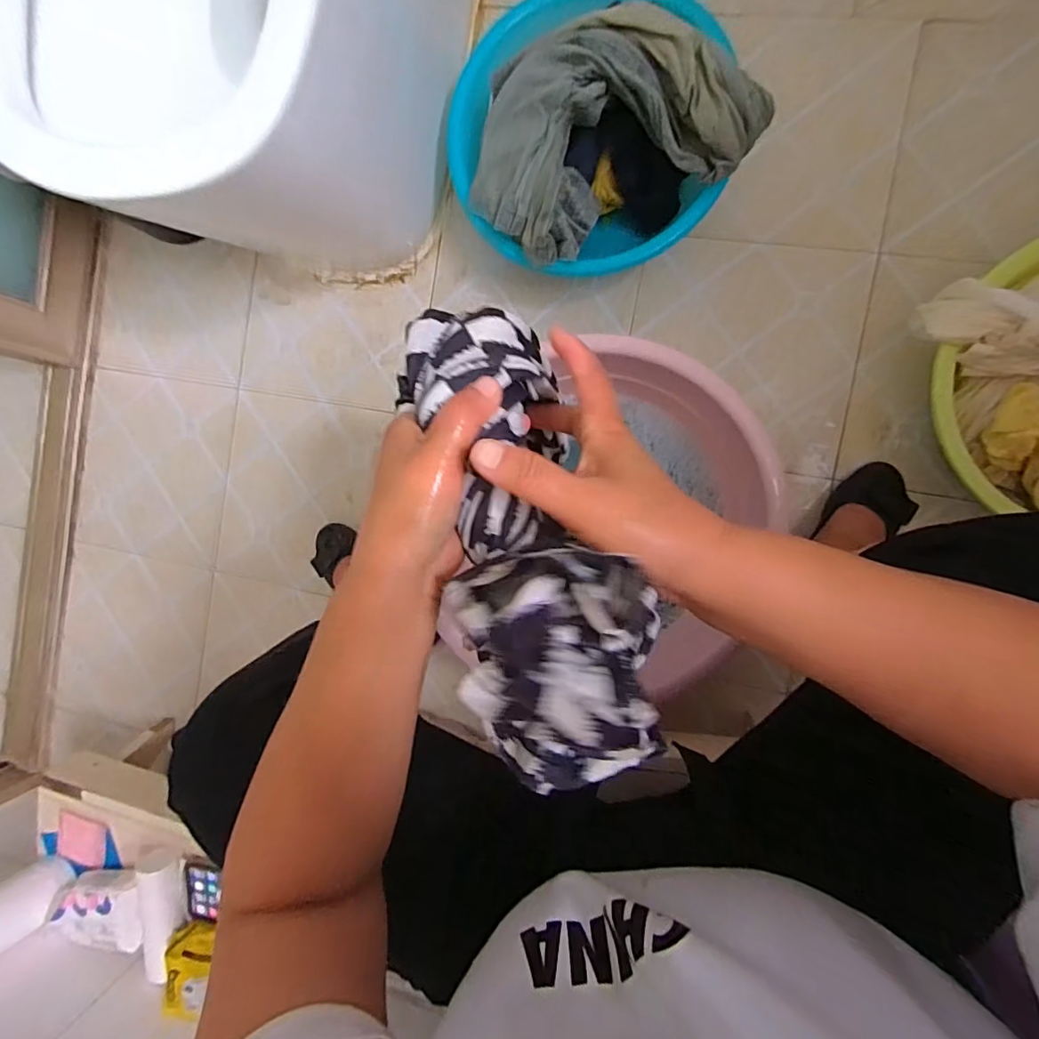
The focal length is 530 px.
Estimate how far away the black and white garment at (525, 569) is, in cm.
27.8
